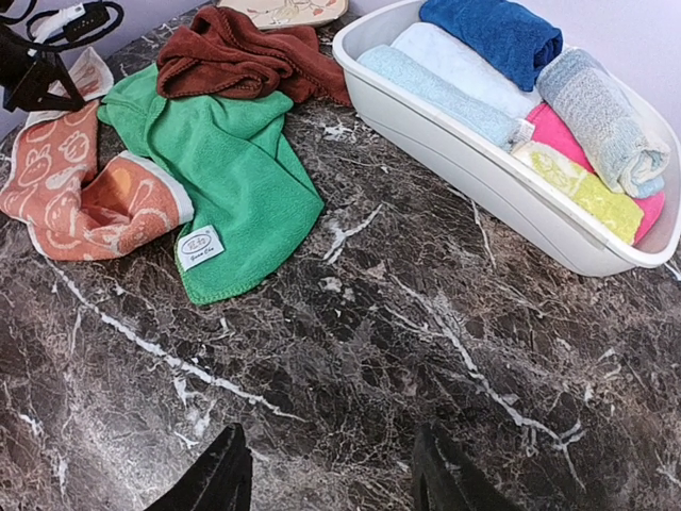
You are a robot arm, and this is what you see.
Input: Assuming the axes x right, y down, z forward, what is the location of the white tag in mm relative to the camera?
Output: (-100, -8, 266)
